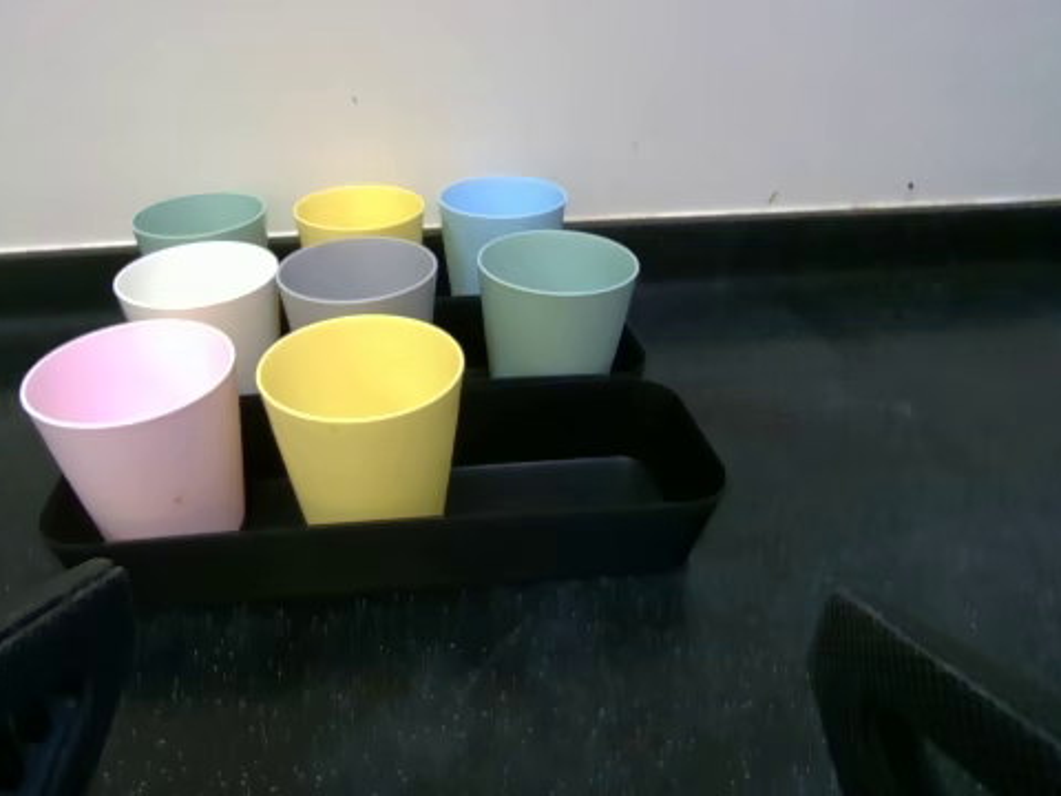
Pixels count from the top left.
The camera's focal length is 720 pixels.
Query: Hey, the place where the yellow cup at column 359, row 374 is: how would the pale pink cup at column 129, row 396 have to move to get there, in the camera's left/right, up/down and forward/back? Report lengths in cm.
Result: Right by 9.5 cm, up by 0.9 cm, forward by 0.6 cm.
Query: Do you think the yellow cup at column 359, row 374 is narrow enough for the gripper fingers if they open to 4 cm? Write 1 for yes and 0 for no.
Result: 0
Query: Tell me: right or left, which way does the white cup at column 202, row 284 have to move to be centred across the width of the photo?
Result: Right.
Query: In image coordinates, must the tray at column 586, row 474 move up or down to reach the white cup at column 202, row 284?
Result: Up.
